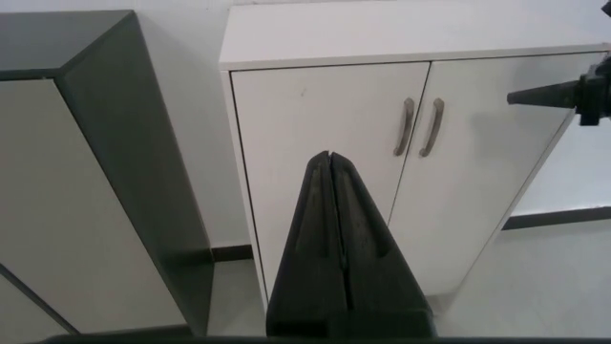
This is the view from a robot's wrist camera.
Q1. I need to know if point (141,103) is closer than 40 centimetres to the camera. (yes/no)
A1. No.

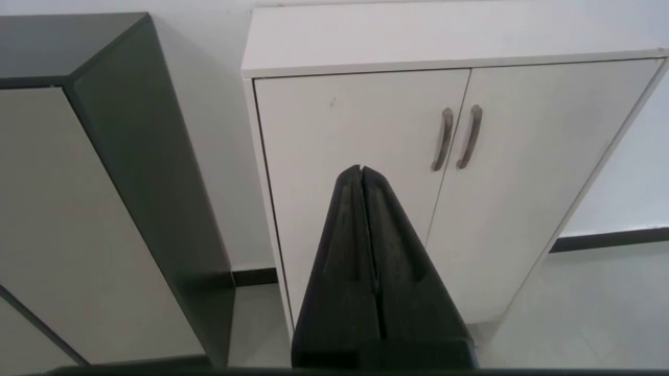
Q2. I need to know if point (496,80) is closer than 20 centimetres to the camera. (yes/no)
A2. No.

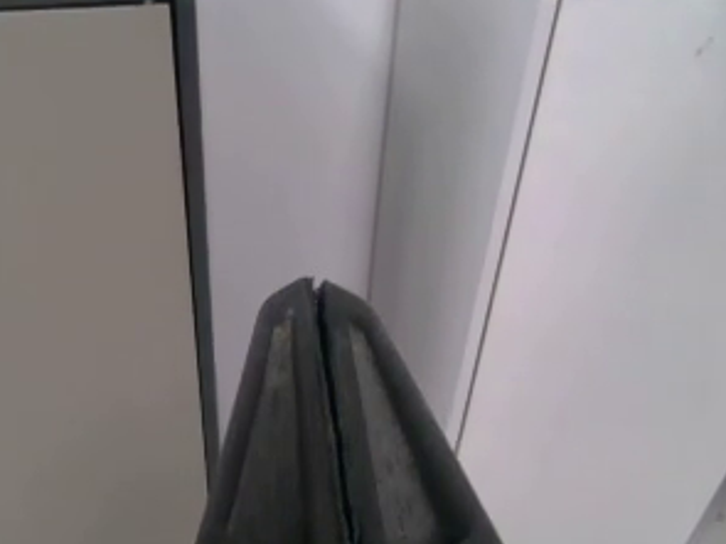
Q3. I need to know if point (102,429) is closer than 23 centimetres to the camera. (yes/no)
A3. No.

